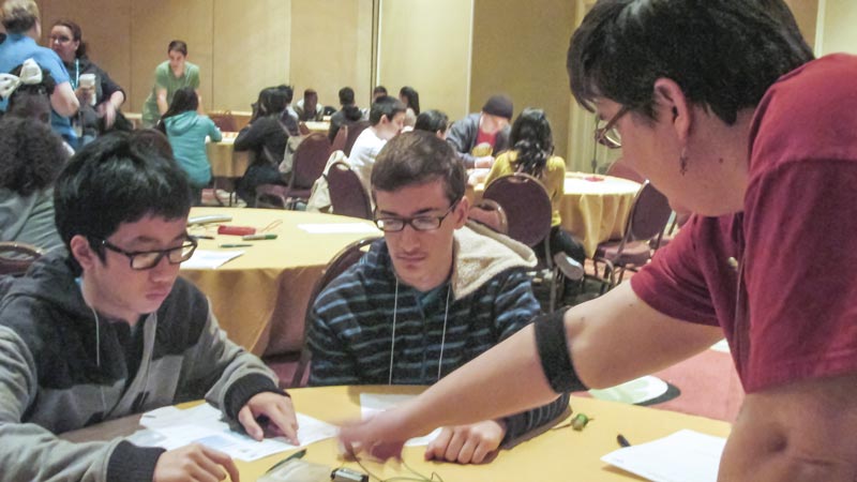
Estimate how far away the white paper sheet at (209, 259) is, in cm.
340.6
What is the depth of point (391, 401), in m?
1.913
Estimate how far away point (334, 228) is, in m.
4.258
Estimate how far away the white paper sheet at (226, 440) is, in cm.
171.8
